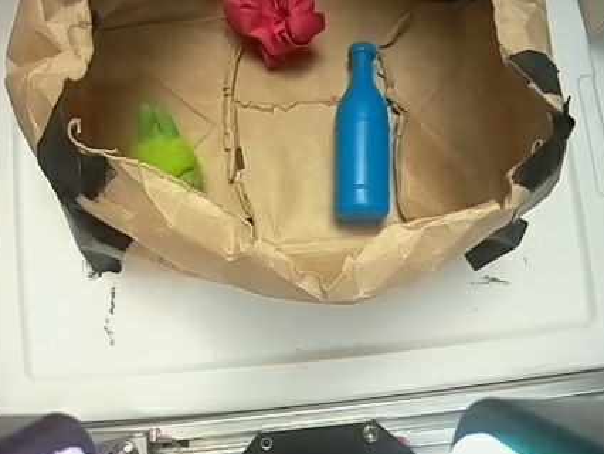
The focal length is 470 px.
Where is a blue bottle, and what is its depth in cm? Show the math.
Location: (363, 145)
Opposite edges: (361, 41), (361, 223)
Size in the image = 223 - 41 = 182 px
Real size ≈ 11.3 cm
Depth = focal length × real size / size in the image = 470 × 11.3 / 182 = 29.2 cm
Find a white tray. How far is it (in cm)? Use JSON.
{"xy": [299, 336], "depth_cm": 29.0}
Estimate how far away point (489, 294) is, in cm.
28.8
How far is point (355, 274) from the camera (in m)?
0.162
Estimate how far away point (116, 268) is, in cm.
29.5
